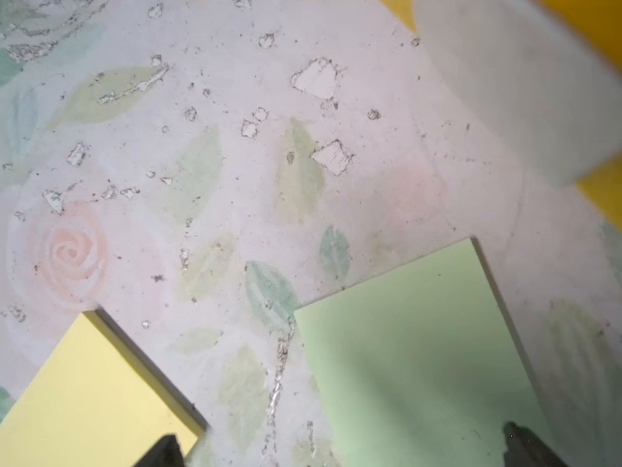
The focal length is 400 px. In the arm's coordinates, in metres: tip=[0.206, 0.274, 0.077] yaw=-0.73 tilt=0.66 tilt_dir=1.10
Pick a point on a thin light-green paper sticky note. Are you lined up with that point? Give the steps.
Thin light-green paper sticky note: at (419, 381)
Spot straight below the gripper: (380, 387)
Offset right in the image ≈ 0.015 m
Offset up in the image ≈ 0.003 m
Image right, in the arm's axes = (cos(yaw), sin(yaw)) = (cos(-0.73), sin(-0.73)) = (0.745, -0.667)
Image up, in the arm's axes = (-sin(yaw), cos(yaw)) = (0.667, 0.745)
Move = offset right * image right + offset up * image up = 0.015 * (0.745, -0.667) + 0.003 * (0.667, 0.745) = (0.013, -0.008) m
New position = tip + move = (0.206, 0.274) + (0.013, -0.008) = (0.219, 0.266) m
Distance to move = sqrt(0.013^2 + (-0.008)^2) = 0.015 m
Lined up (within 0.02 m)? 0.015 < 0.02, so yes
